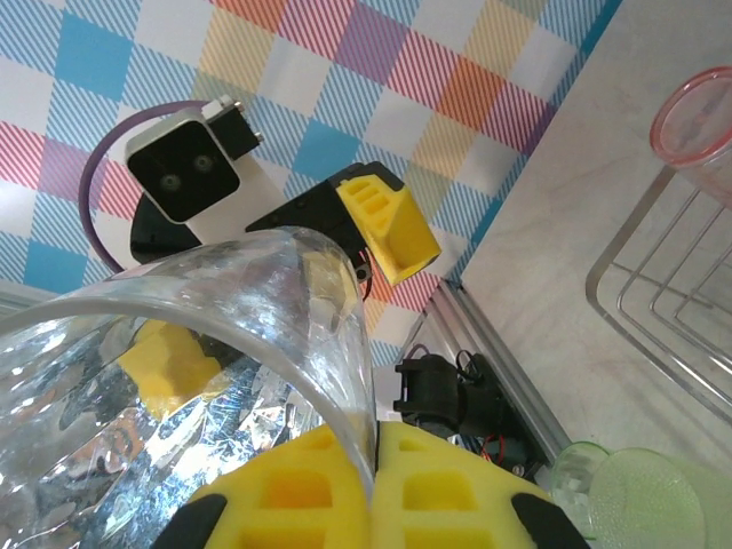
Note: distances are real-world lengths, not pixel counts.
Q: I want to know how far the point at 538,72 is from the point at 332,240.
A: around 63.8cm
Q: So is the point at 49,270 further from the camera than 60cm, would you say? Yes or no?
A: yes
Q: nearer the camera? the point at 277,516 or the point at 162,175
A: the point at 277,516
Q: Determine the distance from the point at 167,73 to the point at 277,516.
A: around 71.0cm
